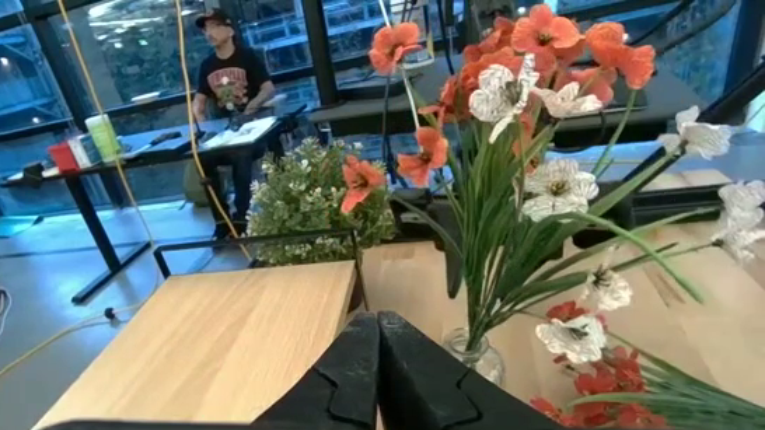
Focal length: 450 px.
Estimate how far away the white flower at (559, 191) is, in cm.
24.2
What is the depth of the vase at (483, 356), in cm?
36.6
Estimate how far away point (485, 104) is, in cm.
22.8
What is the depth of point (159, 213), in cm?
390.3
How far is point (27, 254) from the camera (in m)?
3.988
